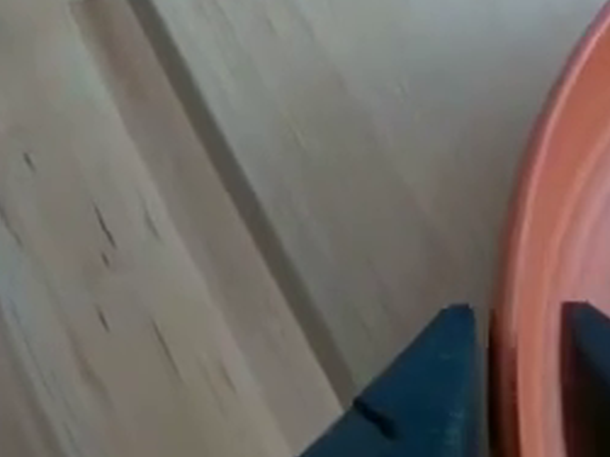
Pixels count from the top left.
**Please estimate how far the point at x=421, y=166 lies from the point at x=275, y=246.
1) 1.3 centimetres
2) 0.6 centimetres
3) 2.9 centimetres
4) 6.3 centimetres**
3) 2.9 centimetres

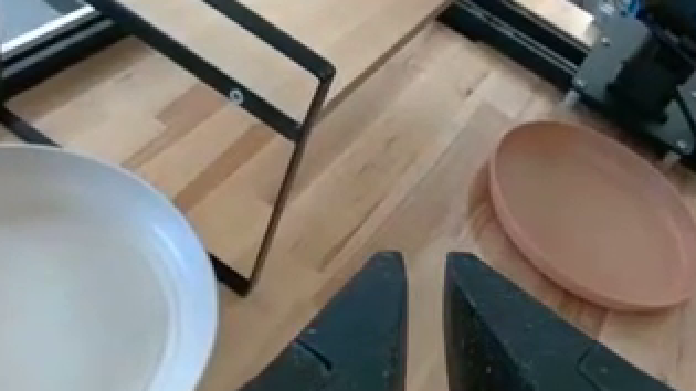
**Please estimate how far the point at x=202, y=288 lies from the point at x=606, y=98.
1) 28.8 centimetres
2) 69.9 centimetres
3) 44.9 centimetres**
3) 44.9 centimetres

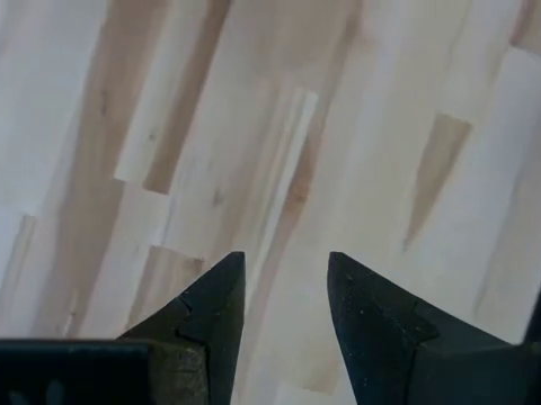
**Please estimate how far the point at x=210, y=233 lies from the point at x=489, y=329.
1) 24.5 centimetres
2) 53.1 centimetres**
1) 24.5 centimetres

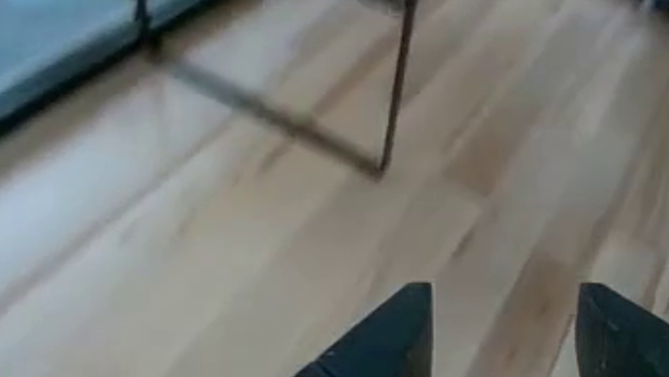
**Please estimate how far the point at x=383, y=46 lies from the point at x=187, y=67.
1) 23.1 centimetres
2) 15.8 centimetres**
2) 15.8 centimetres

